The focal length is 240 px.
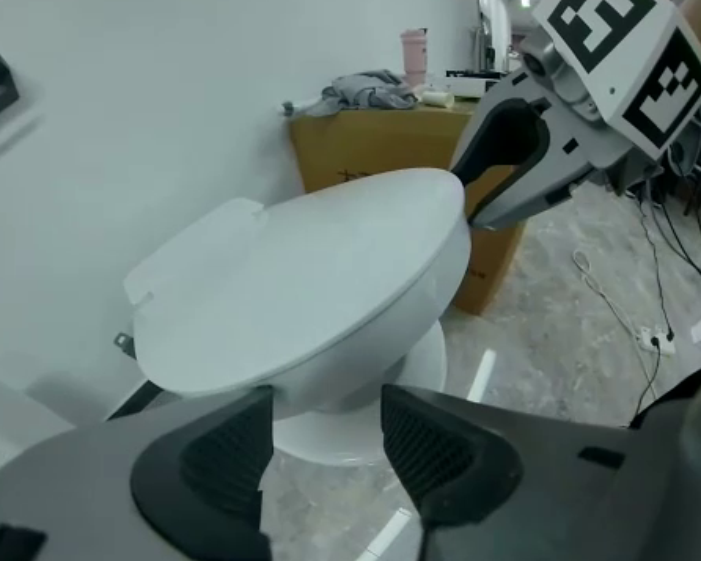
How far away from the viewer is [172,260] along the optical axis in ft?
1.497

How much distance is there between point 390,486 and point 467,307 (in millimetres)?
639

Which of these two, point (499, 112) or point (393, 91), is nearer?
point (499, 112)

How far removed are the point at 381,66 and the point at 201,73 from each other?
99.0 cm

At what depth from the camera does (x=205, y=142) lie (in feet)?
1.857

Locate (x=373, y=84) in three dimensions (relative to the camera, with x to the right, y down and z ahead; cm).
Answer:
(7.6, -54.9, 54.9)

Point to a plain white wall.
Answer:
(173, 18)

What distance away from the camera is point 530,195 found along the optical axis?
129mm

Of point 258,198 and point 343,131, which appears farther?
point 258,198

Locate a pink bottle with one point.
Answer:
(415, 52)

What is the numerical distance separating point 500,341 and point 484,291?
7.45 inches

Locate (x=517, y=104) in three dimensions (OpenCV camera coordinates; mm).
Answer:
(118, -119, 123)

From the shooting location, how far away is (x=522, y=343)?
73.7 cm

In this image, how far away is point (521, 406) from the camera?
1.987 ft

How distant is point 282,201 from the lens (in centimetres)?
90.1

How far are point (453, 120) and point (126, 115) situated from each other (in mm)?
806

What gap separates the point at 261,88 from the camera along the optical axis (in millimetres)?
623

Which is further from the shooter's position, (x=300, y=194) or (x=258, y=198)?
(x=300, y=194)

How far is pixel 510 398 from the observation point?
0.628 m
